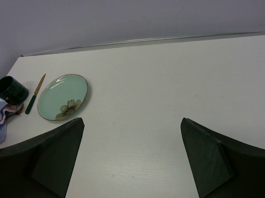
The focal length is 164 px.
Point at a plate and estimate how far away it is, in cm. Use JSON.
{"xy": [62, 97], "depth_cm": 60.3}
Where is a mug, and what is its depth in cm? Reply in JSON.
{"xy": [12, 90], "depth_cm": 59.6}
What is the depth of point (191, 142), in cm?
12.1
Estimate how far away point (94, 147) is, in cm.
46.2
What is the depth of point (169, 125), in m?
0.440
